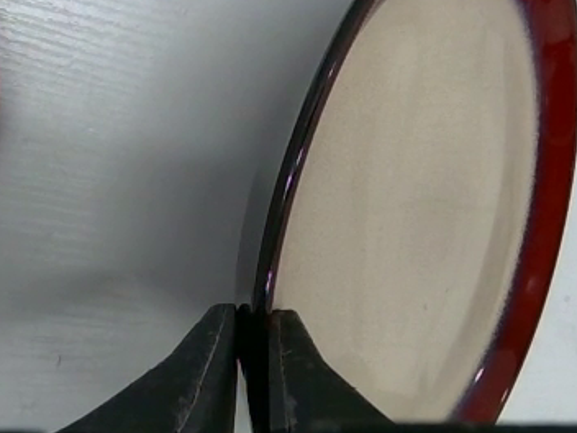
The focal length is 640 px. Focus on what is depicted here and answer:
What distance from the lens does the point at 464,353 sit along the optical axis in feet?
0.880

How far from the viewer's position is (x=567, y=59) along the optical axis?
248 millimetres

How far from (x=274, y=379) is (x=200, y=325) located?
28mm

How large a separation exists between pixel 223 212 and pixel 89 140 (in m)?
0.051

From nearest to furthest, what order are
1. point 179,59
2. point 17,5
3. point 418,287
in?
point 17,5 → point 179,59 → point 418,287

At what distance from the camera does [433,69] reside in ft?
0.677

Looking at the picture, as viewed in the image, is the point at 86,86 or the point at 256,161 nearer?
the point at 86,86

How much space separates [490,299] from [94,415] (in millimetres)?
221

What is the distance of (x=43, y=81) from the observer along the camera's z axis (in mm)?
189

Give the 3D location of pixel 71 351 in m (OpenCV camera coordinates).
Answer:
(-0.071, 0.044, 0.206)

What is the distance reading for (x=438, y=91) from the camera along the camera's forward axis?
0.212 meters

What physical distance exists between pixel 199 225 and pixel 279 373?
0.403 feet

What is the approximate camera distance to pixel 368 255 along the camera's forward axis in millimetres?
202

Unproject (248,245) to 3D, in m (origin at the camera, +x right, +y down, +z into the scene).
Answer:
(-0.014, 0.010, 0.228)

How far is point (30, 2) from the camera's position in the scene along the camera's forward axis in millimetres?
184

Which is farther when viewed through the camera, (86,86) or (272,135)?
(272,135)

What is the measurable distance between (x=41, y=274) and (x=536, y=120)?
197 mm

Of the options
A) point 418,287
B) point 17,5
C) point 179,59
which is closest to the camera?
point 17,5

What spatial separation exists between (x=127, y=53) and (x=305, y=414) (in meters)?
0.147

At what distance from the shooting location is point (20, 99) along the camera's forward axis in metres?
0.187

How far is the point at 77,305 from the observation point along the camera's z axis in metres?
0.205

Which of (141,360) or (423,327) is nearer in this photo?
(141,360)

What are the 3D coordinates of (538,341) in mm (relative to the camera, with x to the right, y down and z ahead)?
(120, 60, 307)
